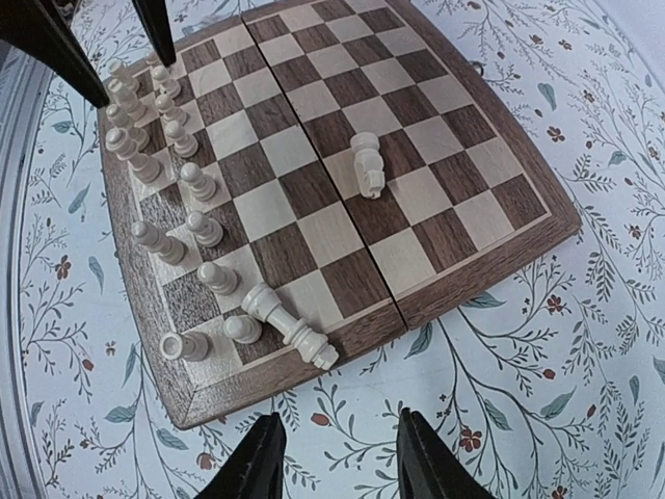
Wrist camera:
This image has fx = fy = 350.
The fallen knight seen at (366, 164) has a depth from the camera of 193 millimetres.
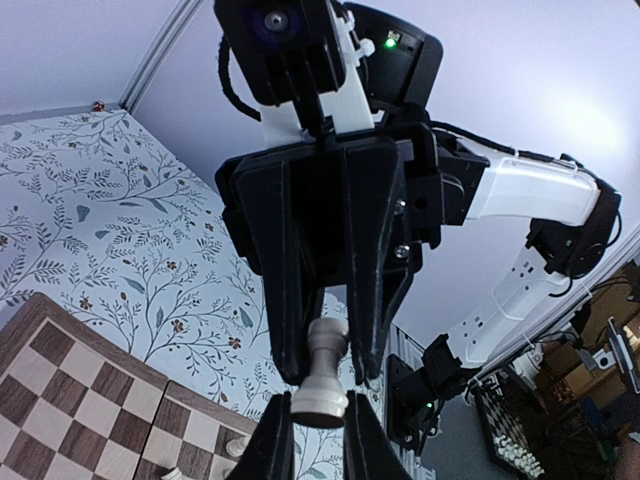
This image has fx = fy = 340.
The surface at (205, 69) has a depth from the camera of 596 millimetres.
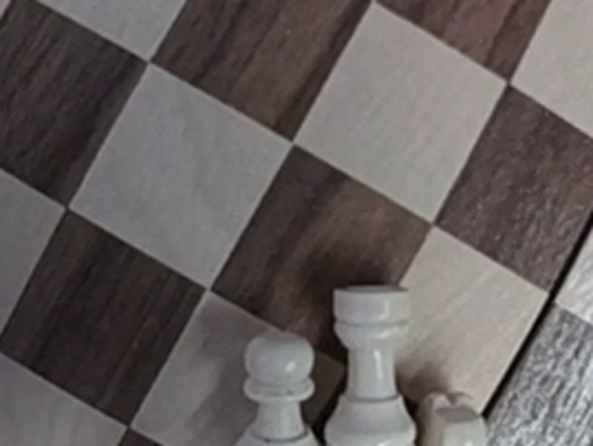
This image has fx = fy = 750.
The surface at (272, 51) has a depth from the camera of 134 millimetres.
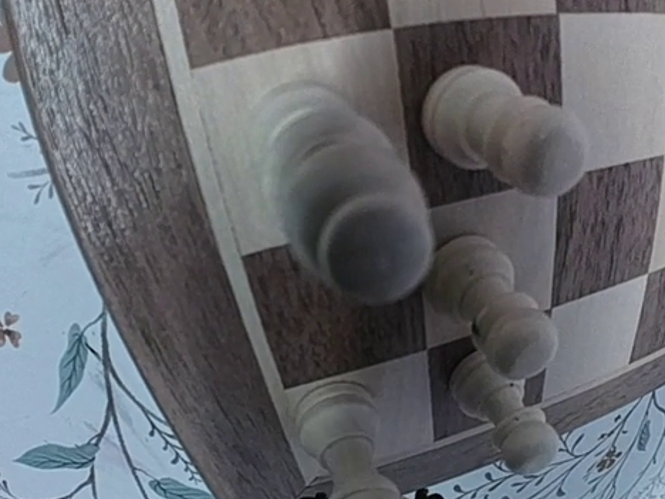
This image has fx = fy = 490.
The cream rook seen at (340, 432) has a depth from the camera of 89 millimetres.
